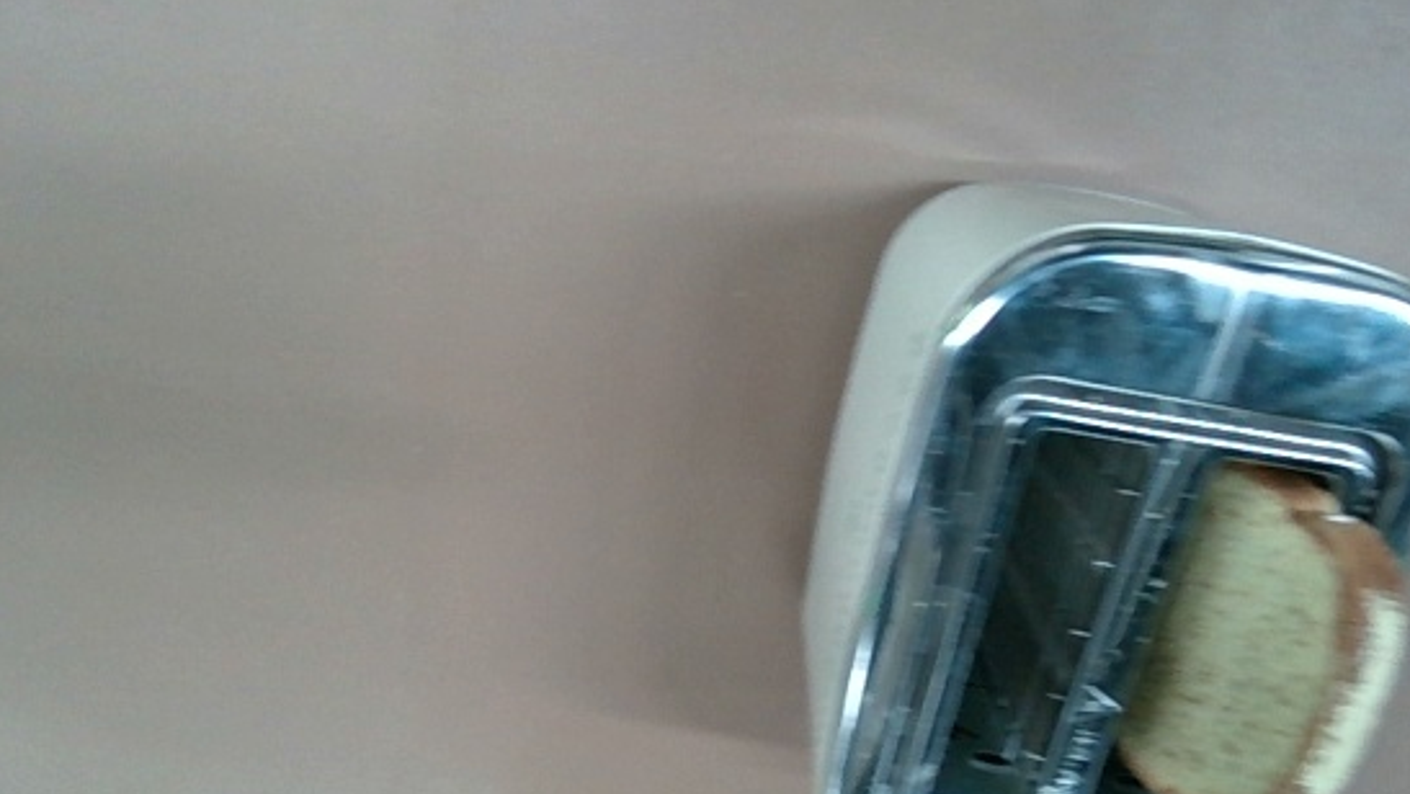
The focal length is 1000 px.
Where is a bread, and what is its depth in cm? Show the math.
Position in the image: (1264, 650)
Endpoints: (1157, 620), (1388, 700)
Apparent span = sqrt((1388 - 1157)^2 + (700 - 620)^2) = 244 px
Actual span ≈ 6.9 cm
Distance from the camera = focal length * actual span / apparent span = 1000 * 6.9 / 244 = 28.3 cm
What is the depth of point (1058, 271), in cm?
26.5
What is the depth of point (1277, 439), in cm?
27.9
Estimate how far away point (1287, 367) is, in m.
0.27
